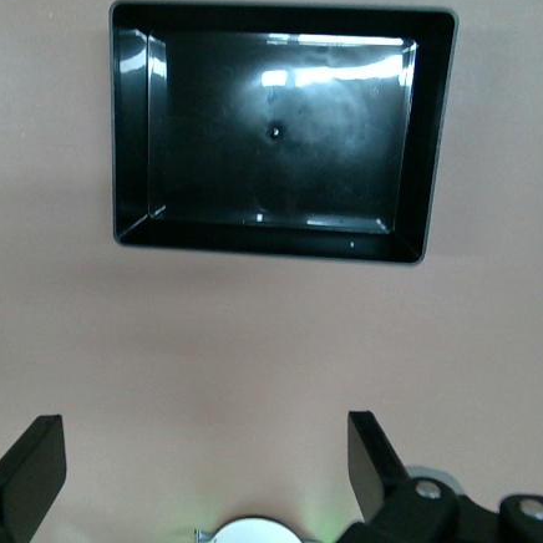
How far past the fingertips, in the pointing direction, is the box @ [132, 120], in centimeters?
It's 39.5 centimeters.
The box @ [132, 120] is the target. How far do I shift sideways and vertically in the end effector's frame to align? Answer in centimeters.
Move 10.4 centimeters left and 15.6 centimeters up.
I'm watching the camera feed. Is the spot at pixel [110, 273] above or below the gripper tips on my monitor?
The spot at pixel [110, 273] appears above the gripper tips in the image.
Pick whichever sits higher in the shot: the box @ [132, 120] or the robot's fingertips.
The box @ [132, 120] is higher in the shot.
